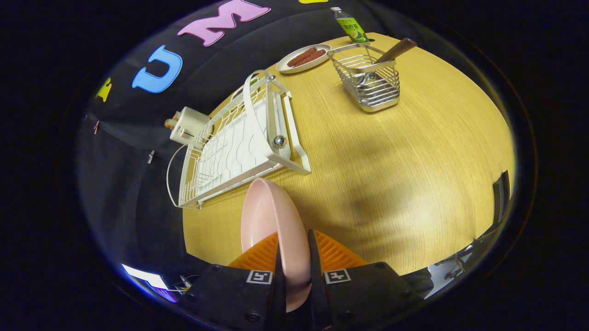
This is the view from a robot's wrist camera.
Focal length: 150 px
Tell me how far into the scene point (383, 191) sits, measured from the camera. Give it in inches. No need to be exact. about 6 in
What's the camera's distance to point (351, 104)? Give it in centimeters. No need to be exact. about 23 cm
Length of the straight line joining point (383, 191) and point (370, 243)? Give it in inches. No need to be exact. about 3 in
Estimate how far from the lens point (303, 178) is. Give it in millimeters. about 232 mm
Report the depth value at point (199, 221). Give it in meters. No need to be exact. about 0.40 m
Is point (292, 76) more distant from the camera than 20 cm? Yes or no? yes
